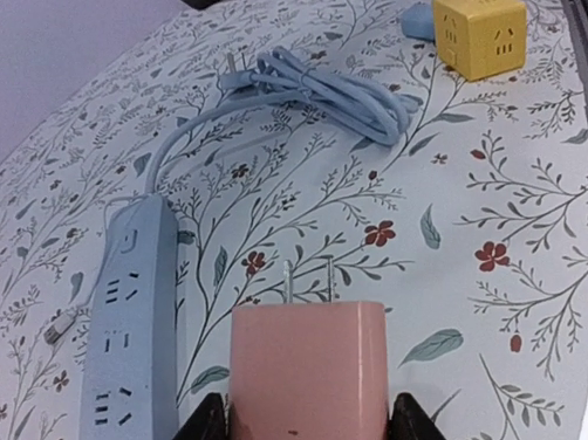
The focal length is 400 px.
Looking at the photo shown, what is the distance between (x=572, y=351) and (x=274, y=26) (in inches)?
19.83

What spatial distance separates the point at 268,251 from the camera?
0.233 meters

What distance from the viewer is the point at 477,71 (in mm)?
282

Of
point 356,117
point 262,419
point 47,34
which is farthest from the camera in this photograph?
point 47,34

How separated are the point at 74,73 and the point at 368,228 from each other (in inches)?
23.91

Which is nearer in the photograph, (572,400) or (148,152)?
(572,400)

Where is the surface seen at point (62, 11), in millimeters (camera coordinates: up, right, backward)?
(344, -389, -527)

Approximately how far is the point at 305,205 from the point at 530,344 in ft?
0.504

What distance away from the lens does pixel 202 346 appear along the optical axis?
201mm

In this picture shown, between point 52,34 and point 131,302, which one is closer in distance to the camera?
point 131,302

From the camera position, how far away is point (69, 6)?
536mm

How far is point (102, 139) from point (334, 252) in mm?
329

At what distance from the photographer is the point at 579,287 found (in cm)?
15.7

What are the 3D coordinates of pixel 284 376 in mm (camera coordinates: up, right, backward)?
(-38, -3, -92)

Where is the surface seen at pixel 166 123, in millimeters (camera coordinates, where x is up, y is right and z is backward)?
(98, -130, -386)

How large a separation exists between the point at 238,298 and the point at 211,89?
27.4 cm

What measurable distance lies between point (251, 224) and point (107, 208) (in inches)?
5.79

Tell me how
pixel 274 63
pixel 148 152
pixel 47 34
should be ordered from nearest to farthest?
pixel 274 63, pixel 148 152, pixel 47 34

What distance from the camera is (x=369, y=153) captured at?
0.265 metres

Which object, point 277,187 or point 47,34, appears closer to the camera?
point 277,187

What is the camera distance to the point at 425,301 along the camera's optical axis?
7.18 inches

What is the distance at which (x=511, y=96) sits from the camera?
0.264 meters

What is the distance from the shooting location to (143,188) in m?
0.318
